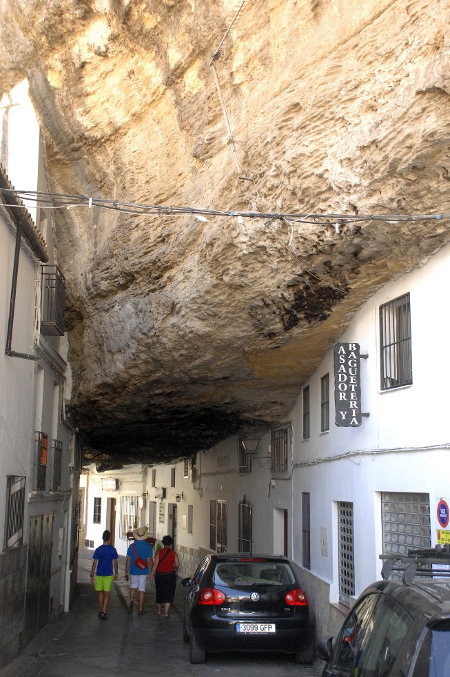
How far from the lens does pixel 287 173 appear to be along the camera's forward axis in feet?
24.7

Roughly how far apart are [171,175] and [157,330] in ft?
8.17

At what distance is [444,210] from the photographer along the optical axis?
6.75m

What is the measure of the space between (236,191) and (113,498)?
1200 inches

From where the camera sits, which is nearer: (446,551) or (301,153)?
(446,551)

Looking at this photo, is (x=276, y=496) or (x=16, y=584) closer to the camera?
(x=16, y=584)

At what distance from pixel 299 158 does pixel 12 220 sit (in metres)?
3.91

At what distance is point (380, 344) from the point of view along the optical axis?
27.3 feet

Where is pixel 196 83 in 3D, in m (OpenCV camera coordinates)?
(-0.42, -3.68, 9.67)

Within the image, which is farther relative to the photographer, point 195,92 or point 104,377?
point 104,377

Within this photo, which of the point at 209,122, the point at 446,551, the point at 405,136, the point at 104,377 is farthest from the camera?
the point at 104,377

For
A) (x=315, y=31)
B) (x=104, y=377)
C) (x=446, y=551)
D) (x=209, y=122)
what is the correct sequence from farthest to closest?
(x=104, y=377)
(x=209, y=122)
(x=315, y=31)
(x=446, y=551)

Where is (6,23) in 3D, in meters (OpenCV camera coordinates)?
(-3.59, -5.18, 11.01)

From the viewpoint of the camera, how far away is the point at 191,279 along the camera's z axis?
375 inches

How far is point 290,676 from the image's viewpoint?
882 cm

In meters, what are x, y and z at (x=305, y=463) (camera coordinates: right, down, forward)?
(1.44, 2.25, 12.09)

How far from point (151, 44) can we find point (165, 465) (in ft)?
68.8

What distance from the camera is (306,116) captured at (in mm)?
7329

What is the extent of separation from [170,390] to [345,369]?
495 cm

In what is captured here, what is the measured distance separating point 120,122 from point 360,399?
611 cm

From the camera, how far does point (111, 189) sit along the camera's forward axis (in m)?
11.9

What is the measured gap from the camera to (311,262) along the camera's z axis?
8.01m

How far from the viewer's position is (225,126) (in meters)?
9.33
